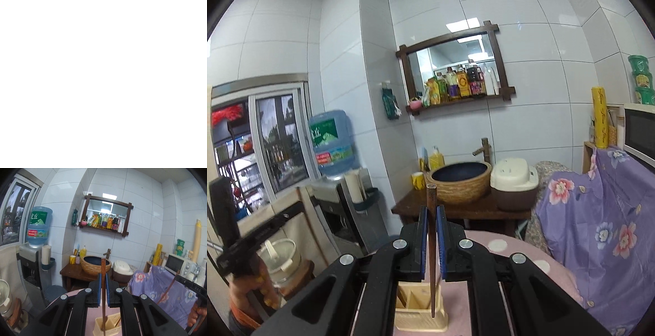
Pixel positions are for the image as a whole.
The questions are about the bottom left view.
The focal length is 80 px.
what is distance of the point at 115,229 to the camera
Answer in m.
It's roughly 1.036 metres from the lens.
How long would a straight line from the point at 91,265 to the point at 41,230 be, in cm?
About 63.7 centimetres apart.
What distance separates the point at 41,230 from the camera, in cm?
The depth is 55.5 centimetres.
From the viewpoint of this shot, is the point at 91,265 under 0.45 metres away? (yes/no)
no
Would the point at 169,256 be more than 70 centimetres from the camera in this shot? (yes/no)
yes
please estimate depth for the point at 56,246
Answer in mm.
Looks like 778 millimetres.
